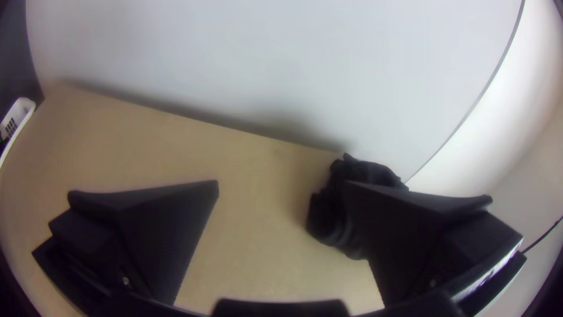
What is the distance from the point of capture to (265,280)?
25.6cm

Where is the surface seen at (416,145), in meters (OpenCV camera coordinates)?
(0.487, 0.041, 0.611)

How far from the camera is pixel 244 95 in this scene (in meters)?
0.547

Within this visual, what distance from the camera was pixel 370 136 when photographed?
607 mm

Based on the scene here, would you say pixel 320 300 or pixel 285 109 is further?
pixel 285 109

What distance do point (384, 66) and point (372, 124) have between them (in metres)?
0.194

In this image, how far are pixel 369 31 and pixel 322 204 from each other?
38.7cm

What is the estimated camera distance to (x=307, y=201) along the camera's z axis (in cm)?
38.0

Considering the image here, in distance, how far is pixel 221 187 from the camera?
1.169 ft

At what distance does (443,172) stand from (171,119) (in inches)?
42.07

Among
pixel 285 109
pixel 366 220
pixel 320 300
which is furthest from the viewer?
pixel 285 109

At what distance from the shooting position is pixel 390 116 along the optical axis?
0.544 m

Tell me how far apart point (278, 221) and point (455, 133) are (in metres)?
0.704

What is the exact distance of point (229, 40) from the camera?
1.432ft

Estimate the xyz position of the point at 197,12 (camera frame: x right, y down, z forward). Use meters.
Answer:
(-0.199, -0.290, 0.383)

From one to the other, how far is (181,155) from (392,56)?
1.759ft

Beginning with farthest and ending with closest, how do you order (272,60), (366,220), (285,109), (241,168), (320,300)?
1. (285,109)
2. (272,60)
3. (241,168)
4. (320,300)
5. (366,220)

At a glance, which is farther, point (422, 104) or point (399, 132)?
point (399, 132)

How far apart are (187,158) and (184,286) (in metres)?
0.251

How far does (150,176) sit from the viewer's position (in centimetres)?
32.6

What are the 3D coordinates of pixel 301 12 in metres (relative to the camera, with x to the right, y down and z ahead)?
(0.043, -0.265, 0.379)

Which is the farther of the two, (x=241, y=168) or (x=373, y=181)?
(x=241, y=168)

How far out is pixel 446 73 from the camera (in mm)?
409
